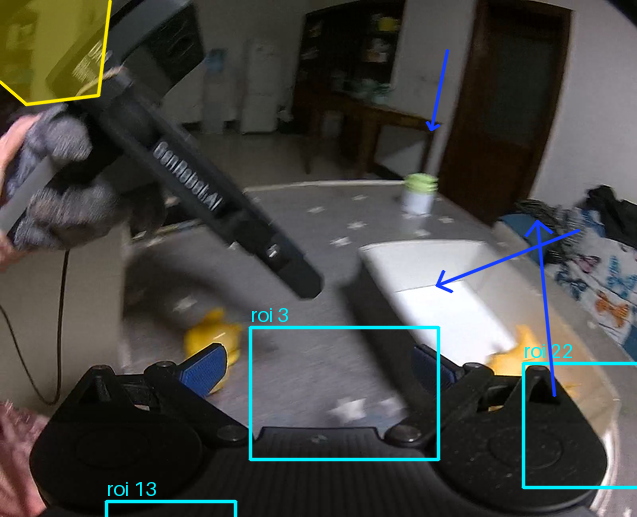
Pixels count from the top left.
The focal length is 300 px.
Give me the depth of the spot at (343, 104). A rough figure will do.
About 7 ft.
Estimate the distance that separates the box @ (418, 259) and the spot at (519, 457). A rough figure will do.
1 ft or so.
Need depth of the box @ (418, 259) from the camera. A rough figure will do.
I'd estimate 1 ft.
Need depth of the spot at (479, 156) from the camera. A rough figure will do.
About 7 ft.
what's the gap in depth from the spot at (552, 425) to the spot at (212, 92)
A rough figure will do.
The spot at (212, 92) is 11 ft farther back.
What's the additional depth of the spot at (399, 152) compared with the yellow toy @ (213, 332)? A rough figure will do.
Around 8 ft deeper.
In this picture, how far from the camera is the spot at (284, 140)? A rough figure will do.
Around 12 ft.
